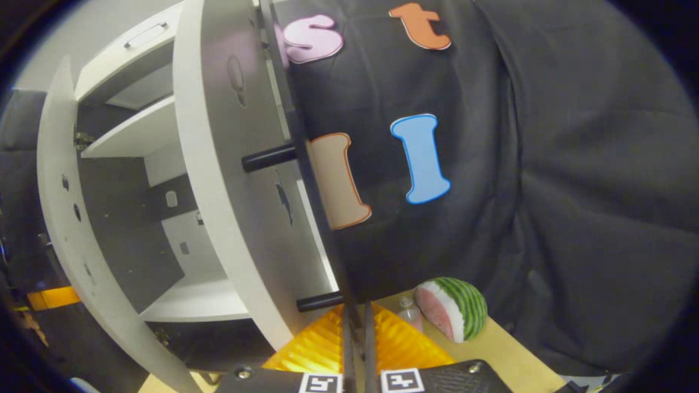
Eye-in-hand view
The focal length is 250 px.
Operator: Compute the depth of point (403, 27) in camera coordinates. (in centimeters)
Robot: Estimated at 53.5 cm.
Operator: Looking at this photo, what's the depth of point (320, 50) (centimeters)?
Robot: 54.4 cm or so.
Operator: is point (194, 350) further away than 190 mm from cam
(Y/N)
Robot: Y
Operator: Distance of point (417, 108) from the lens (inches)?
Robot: It's roughly 22.6 in from the lens.
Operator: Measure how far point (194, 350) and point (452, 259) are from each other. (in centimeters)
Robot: Approximately 78.1 cm.
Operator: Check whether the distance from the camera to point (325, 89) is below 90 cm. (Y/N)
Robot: Y
